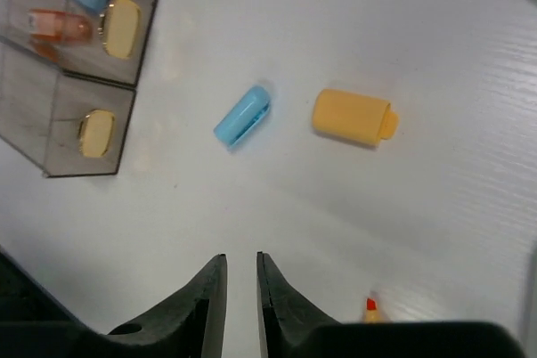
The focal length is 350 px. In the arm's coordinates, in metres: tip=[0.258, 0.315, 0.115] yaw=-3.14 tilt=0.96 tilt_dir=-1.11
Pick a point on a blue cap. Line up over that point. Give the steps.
Blue cap: at (245, 116)
Spot straight below the gripper: (319, 240)
Offset right in the image ≈ -0.040 m
Offset up in the image ≈ 0.079 m
Image right, in the arm's axes = (cos(yaw), sin(yaw)) = (cos(-3.14), sin(-3.14)) = (-1.000, -0.002)
Image up, in the arm's axes = (-sin(yaw), cos(yaw)) = (0.002, -1.000)
Move = offset right · image right + offset up · image up = -0.040 · (-1.000, -0.002) + 0.079 · (0.002, -1.000) = (0.040, -0.079) m
New position = tip + move = (0.258, 0.315) + (0.040, -0.079) = (0.298, 0.236) m
Distance to move = √(0.040² + (-0.079)²) = 0.089 m
Lined up to begin with (within 0.02 m)? 0.089 ≥ 0.02, so no
